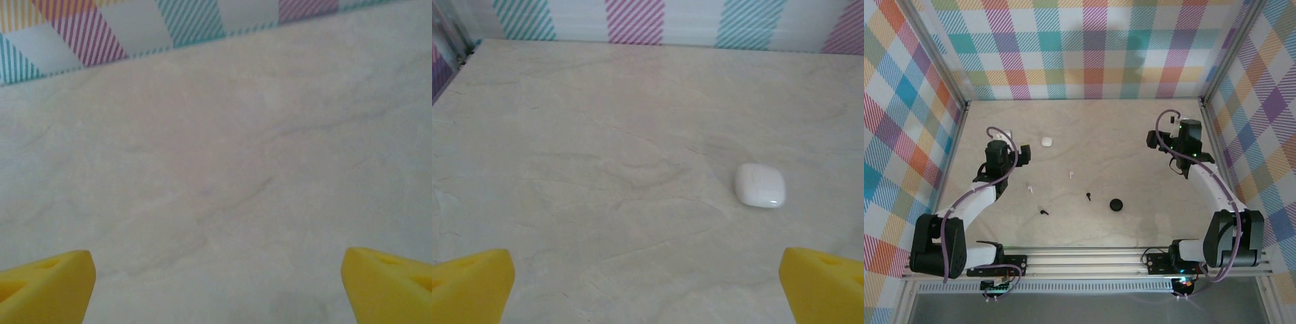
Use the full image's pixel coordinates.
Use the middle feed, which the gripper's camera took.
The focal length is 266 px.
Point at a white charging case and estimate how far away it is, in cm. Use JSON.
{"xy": [759, 186], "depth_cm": 25.1}
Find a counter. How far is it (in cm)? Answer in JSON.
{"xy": [601, 135], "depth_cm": 31.2}
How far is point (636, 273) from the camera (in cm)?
22.2
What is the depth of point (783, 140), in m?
0.311
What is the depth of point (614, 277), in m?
0.220
